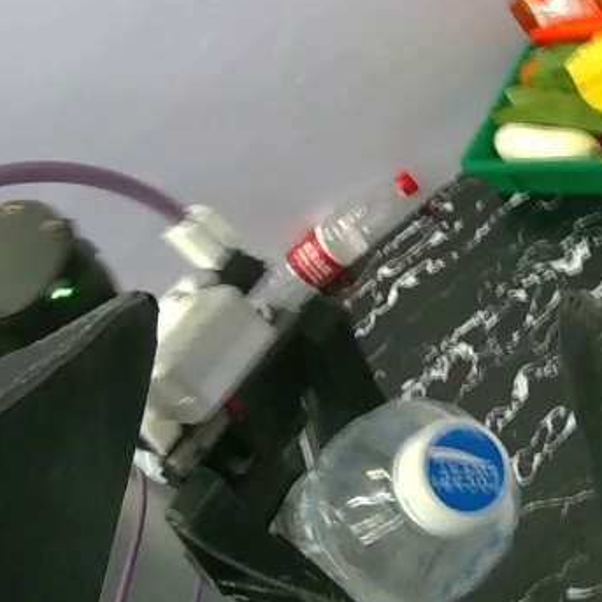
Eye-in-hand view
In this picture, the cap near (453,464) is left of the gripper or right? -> The answer is right.
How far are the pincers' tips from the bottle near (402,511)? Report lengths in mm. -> That's about 92 mm.
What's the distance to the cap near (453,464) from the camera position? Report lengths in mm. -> That's 201 mm.
